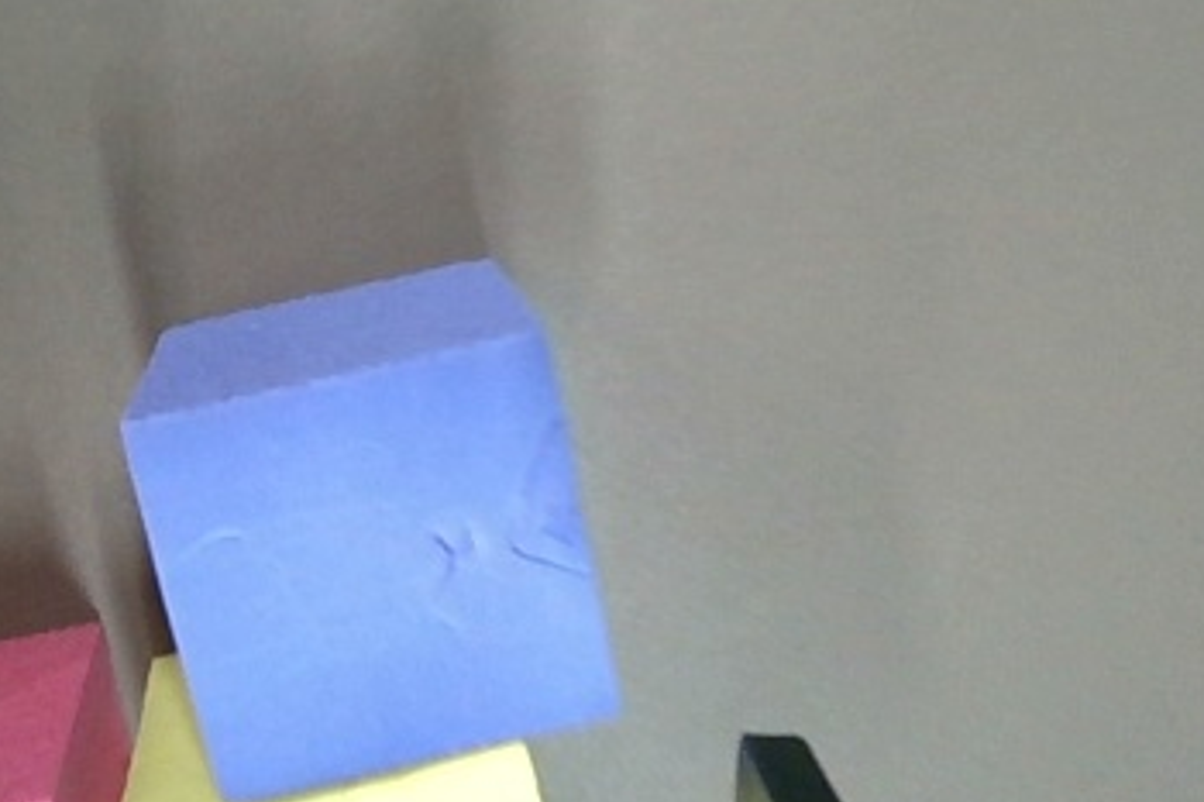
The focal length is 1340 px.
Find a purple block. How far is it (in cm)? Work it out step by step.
Position in the image: (352, 462)
Opposite edges: (160, 578), (575, 479)
Size in the image = √((575 - 160)² + (578 - 479)²) = 427 px
Real size ≈ 5.5 cm
Depth = focal length · real size / size in the image = 1340 · 5.5 / 427 = 17.3 cm
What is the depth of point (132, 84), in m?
0.228
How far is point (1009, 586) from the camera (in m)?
0.262
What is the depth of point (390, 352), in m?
0.177
